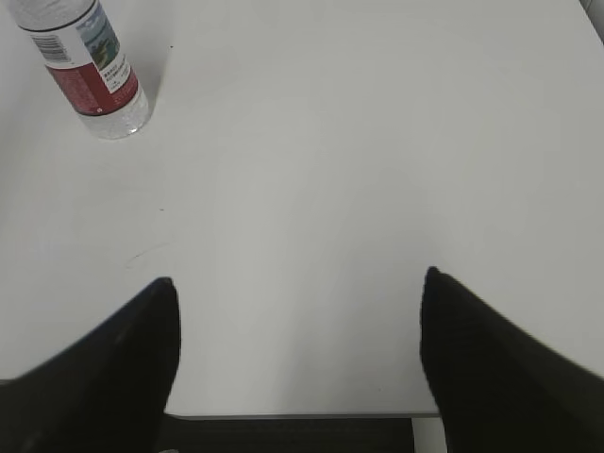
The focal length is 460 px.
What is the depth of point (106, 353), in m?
0.08
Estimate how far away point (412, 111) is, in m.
0.45
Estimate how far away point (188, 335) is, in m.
0.34
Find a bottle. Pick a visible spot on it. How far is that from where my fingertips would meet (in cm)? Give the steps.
Where the fingertips would meet: pixel (299, 306), depth ≈ 12.1 cm
Bottle: pixel (90, 66), depth ≈ 38.3 cm
Ahead = object depth - fingertip depth = 38.3 - 12.1 = 26.2 cm
Right of the fingertips ≈ -17.4 cm
Down from the fingertips ≈ -14.3 cm
Distance = √(ahead² + right² + down²) = √(26.2² + (-17.4)² + (-14.3)²) = 34.5 cm
